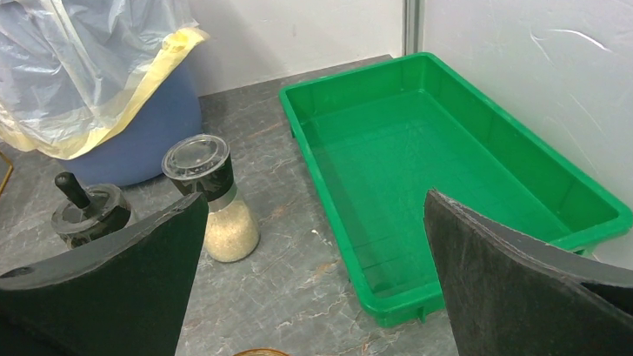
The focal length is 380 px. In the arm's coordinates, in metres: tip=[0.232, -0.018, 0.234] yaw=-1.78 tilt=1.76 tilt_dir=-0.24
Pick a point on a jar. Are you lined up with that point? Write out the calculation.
Jar: at (197, 160)
Spot straight below the gripper: below the picture
Offset right in the picture ≈ -0.120 m
Offset up in the picture ≈ 0.155 m
Picture right, in the arm's axes = (cos(yaw), sin(yaw)) = (cos(-1.78), sin(-1.78)) = (-0.208, -0.978)
Picture up, in the arm's axes = (-sin(yaw), cos(yaw)) = (0.978, -0.208)
Move = offset right * picture right + offset up * picture up = -0.120 * (-0.208, -0.978) + 0.155 * (0.978, -0.208) = (0.177, 0.085) m
Target = tip + move = (0.232, -0.018) + (0.177, 0.085) = (0.409, 0.067) m
Length of the move = sqrt(0.177^2 + 0.085^2) = 0.196 m
Lined up (within 0.02 m)? 0.196 >= 0.02, so no
